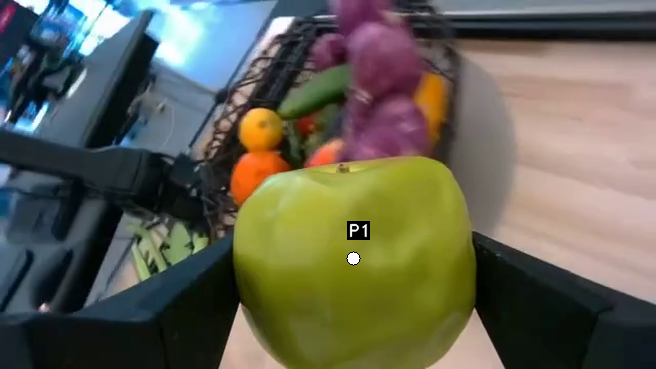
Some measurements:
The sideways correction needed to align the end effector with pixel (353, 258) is 4 millimeters left.
